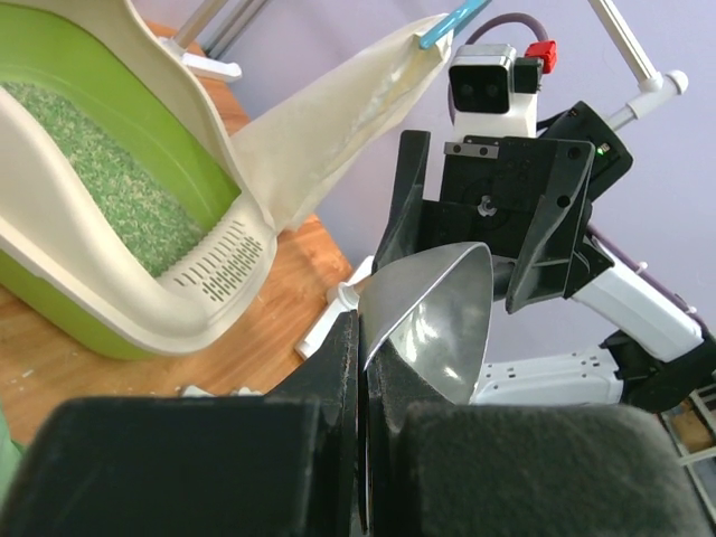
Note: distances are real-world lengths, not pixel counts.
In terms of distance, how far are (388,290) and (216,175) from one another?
0.464 m

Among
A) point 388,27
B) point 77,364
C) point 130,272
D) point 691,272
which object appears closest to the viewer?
point 130,272

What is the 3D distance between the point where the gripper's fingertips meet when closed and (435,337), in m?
0.056

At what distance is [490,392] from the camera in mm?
552

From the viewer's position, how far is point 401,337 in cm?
17.4

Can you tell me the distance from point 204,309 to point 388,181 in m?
0.556

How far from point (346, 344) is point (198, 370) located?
39.5cm

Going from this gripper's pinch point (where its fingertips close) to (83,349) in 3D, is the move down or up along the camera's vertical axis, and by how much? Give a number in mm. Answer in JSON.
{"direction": "down", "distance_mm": 49}

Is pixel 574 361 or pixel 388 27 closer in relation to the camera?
pixel 574 361

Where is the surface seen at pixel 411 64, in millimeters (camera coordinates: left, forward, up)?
(-45, 428, 205)

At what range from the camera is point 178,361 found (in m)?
0.444

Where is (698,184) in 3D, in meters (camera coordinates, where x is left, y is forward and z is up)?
(-0.535, 0.692, 0.142)

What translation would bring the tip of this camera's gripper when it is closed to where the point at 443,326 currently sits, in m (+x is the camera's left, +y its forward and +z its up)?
(-0.036, 0.047, -0.006)

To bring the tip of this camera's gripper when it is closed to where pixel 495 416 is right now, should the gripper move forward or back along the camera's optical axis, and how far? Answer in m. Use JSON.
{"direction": "back", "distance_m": 0.116}

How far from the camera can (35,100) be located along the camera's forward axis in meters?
0.467

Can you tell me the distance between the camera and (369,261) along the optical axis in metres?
0.885

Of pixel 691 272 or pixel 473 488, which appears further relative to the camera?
pixel 691 272

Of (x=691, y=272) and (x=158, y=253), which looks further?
(x=691, y=272)

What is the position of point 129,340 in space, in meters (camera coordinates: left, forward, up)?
(0.180, 0.332, -0.052)

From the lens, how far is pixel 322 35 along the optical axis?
0.843m

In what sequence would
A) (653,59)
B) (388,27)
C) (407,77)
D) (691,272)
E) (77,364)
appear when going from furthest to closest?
1. (388,27)
2. (691,272)
3. (653,59)
4. (407,77)
5. (77,364)

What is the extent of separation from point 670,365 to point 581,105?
33.3 cm

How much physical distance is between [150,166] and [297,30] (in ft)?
1.592

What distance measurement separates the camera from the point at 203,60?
0.792 m

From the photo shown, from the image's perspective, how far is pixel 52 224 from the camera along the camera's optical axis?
11.76 inches

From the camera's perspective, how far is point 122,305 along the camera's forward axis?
32.7 centimetres

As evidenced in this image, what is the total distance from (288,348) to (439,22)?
1.379 ft
